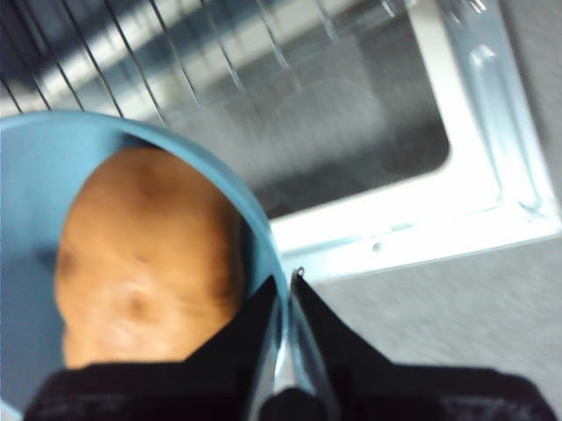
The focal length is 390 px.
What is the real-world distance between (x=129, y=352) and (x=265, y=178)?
0.170 m

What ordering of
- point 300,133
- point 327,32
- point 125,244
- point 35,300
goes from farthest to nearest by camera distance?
point 300,133, point 327,32, point 35,300, point 125,244

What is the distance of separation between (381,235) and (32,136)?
0.162m

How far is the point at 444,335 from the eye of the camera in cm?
27.3

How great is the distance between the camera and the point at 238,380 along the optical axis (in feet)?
0.201

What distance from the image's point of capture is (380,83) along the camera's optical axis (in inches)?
9.09

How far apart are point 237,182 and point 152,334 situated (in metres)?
0.056

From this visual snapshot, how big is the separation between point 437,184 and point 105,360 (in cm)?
16.0

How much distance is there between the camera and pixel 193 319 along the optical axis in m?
0.128

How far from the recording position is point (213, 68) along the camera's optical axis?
26.6cm

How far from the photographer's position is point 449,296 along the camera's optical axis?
26.2cm

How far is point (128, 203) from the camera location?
0.126 m

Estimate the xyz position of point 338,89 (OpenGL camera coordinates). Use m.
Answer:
(0.031, 0.073, -0.241)

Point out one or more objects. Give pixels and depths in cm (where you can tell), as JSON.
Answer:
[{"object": "wire rack", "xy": [176, 53]}, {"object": "orange-brown potato", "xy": [145, 254], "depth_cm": 12.5}]

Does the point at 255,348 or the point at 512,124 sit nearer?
the point at 255,348

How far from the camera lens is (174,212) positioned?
0.127m

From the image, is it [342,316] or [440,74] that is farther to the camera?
[342,316]

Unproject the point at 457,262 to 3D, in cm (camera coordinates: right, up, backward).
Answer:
(10.8, -3.4, -25.2)
